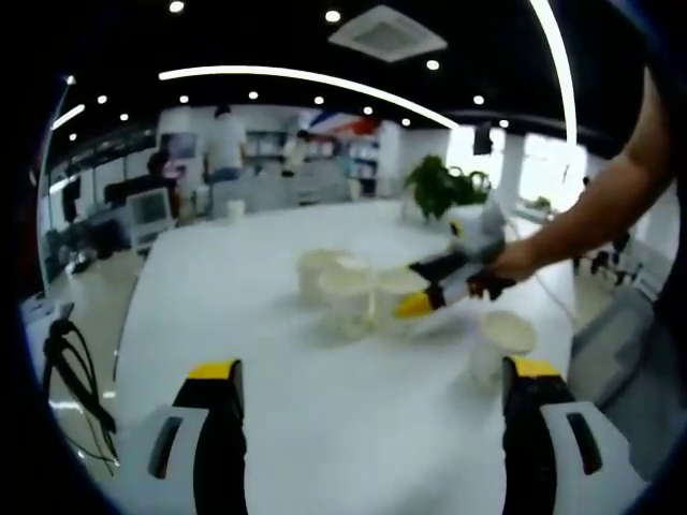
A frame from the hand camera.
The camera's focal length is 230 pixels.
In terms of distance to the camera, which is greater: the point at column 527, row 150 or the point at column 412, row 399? the point at column 527, row 150
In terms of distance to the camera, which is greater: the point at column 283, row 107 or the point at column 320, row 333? the point at column 283, row 107
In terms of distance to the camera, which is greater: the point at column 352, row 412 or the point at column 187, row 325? the point at column 187, row 325
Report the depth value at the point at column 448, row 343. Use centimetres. 31.2 centimetres
